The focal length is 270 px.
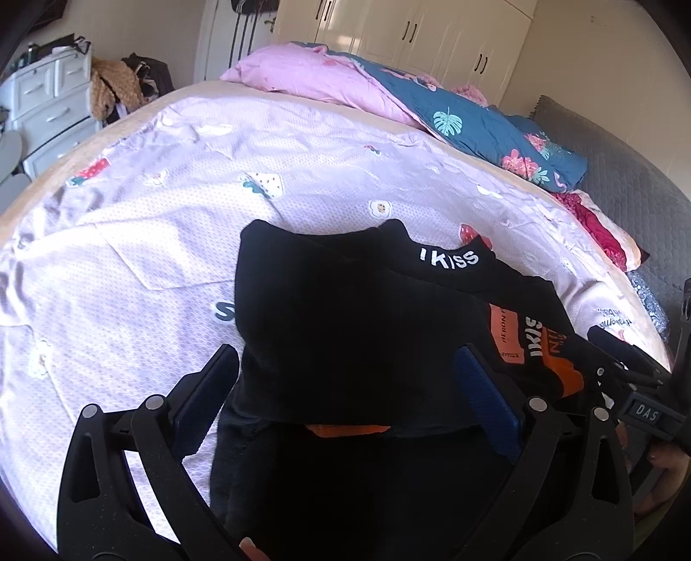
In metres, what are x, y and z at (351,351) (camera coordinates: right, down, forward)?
(0.004, 0.050, 0.169)

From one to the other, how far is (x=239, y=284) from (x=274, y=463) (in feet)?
0.404

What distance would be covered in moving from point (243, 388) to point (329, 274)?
107 mm

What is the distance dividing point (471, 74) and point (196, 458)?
3.072 m

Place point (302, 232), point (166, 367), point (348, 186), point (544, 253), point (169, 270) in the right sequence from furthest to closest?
point (544, 253) > point (348, 186) > point (302, 232) > point (169, 270) > point (166, 367)

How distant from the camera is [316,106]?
78.0 cm

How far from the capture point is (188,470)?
0.097 metres

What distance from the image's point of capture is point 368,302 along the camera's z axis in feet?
0.667

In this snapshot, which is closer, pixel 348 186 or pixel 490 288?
pixel 490 288

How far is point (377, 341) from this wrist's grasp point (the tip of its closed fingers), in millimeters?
58

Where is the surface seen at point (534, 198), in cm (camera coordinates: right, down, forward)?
(60.5, -24.4, 66.9)

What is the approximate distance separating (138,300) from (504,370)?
306mm

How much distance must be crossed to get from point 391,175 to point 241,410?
40.6cm

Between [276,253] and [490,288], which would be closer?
[276,253]

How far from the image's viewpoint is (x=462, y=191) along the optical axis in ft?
1.580

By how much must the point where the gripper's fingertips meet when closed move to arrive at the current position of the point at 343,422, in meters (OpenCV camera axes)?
(-0.001, 0.047, 0.000)

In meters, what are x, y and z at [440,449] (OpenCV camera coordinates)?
(0.063, 0.116, 0.141)

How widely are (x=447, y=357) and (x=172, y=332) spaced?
0.670ft

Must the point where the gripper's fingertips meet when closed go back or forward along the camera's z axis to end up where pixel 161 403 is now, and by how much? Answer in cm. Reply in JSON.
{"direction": "back", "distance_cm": 7.0}

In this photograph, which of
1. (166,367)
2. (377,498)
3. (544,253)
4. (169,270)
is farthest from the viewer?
(544,253)

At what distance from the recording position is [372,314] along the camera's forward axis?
197mm

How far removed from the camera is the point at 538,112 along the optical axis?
137.4 cm

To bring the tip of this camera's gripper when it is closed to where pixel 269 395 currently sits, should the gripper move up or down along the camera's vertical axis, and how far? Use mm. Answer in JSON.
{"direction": "down", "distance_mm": 32}

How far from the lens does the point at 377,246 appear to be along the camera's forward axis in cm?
25.8

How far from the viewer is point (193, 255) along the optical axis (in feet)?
0.654

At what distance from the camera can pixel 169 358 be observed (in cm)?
14.2

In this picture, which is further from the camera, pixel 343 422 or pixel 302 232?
pixel 302 232
